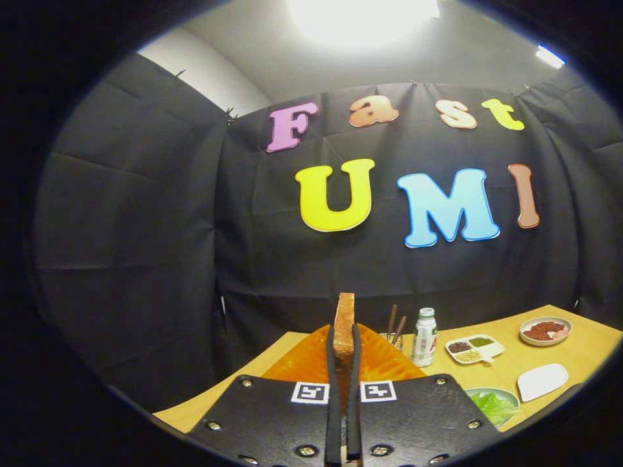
Q1. Tell me how far into the scene the point at 362,120 sits, measured from the camera. [cm] Number only.
A1. 78.1

Q2. how far behind the small white bottle at pixel 424,336, depth-wise, is the point at 282,209? [cm] Number only.
A2. 43.8

Q3. What distance separates the point at 289,211 from the camera? [cm] Number only.
A3. 82.0

Q4. What's the depth of the point at 464,133 in this frame? [cm] Number only.
A4. 59.9

Q5. Okay, the point at 413,233 versus the point at 200,253: which one's closer to the camera?
A5. point at 413,233

Q6. distance from camera to the point at 213,112? [cm] Number only.
A6. 89.6

